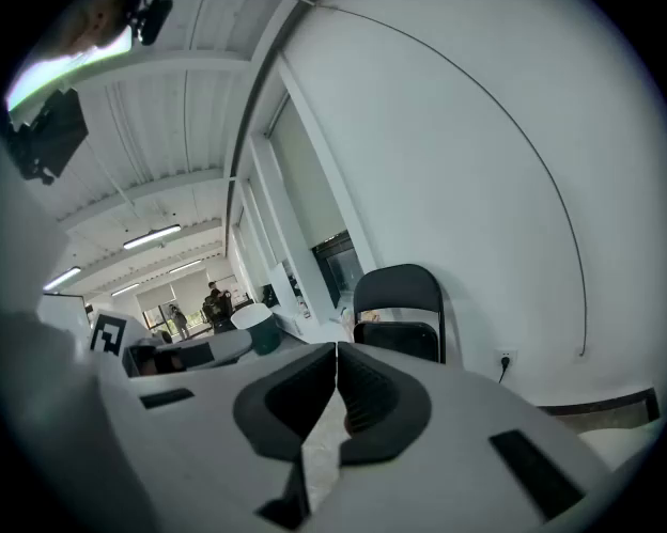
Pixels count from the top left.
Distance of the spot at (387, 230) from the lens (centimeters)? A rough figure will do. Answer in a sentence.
In this image, the depth of the spot at (387, 230) is roughly 71 cm.

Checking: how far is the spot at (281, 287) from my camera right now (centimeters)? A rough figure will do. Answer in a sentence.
Along the camera's viewing axis, the spot at (281, 287) is 232 cm out.

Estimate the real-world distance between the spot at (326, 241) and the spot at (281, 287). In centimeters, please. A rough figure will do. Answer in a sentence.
The spot at (326, 241) and the spot at (281, 287) are 125 cm apart.

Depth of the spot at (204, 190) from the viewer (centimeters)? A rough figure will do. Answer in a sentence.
The camera is separated from the spot at (204, 190) by 226 cm.

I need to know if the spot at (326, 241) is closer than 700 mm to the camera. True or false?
False

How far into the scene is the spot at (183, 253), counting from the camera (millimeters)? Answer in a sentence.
Measured from the camera, the spot at (183, 253) is 3912 mm away.

